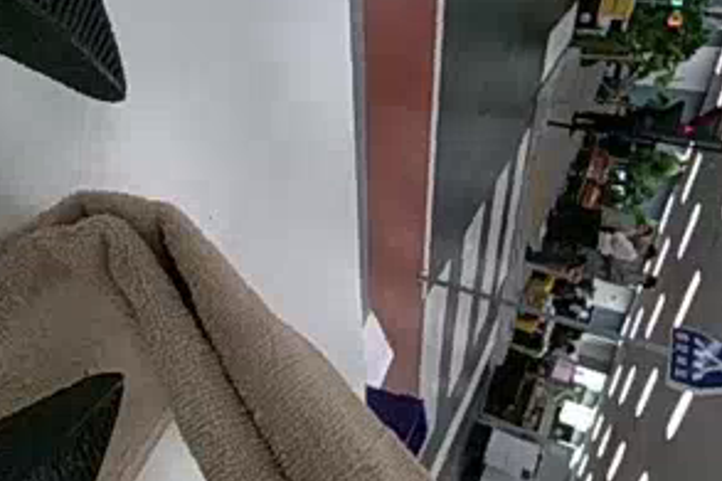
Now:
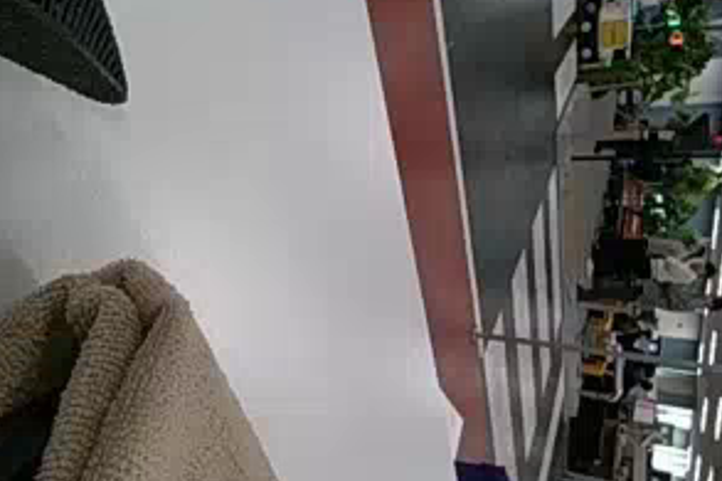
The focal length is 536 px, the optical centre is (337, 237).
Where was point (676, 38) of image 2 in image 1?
[675, 19]
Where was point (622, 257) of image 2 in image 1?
[574, 225]
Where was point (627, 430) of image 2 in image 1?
[544, 384]
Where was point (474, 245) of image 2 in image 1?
[436, 192]
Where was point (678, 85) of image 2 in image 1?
[666, 67]
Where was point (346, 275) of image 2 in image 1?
[286, 206]
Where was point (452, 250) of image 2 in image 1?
[413, 193]
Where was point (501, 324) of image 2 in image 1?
[447, 272]
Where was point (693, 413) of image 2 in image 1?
[606, 377]
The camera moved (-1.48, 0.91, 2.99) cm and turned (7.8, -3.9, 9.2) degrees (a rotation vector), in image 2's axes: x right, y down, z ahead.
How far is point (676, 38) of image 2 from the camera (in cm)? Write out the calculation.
Match in image 1: (675, 19)
Lens distortion: small
Without the rotation = (675, 19) rotated by (-7.8, 3.9, -9.2) degrees = (675, 40)
Shift in y = 40 − 38 = 2 px, too small to triangulate
Estimated depth ≈ 726.5 cm
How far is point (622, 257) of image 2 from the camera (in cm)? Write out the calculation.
Match in image 1: (574, 225)
Lens distortion: small
Without the rotation = (574, 225) rotated by (-7.8, 3.9, -9.2) degrees = (620, 257)
Shift in x = 620 − 622 = -2 px, too small to triangulate
Estimated depth ≈ 746.6 cm
